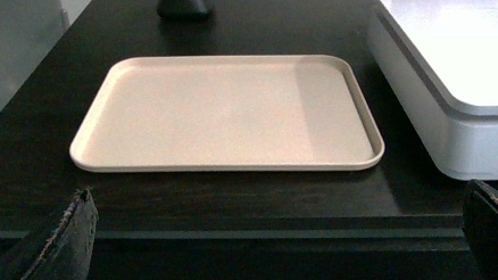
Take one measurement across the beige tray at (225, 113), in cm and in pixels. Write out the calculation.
True size ≈ 30.1 cm
Endpoints: (86, 114), (369, 112)
Size in the image = sqrt((369 - 86)^2 + (114 - 112)^2) = 283 px
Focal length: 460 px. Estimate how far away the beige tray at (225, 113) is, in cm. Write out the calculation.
Depth = focal length * true size / size in the image = 460 * 30.1 / 283 = 48.9 cm
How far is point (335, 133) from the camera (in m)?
0.466
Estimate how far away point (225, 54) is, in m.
0.639
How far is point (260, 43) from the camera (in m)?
0.666
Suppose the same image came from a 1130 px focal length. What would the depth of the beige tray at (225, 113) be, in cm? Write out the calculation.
Depth = focal length * true size / size in the image = 1130 * 30.1 / 283 = 120.2 cm
